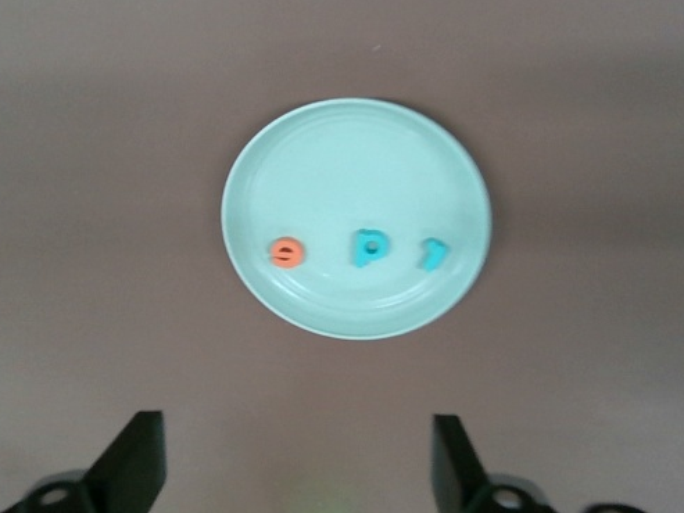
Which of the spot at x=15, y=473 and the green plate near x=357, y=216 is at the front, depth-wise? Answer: It's the green plate near x=357, y=216.
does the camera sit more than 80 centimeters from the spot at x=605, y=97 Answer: no
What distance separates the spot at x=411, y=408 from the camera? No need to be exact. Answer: Estimated at 52 centimeters.
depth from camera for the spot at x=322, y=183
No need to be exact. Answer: I'd say 41 centimeters.
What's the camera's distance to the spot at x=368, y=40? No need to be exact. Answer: 36 centimeters, roughly.
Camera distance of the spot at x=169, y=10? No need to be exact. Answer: Depth: 36 centimeters.
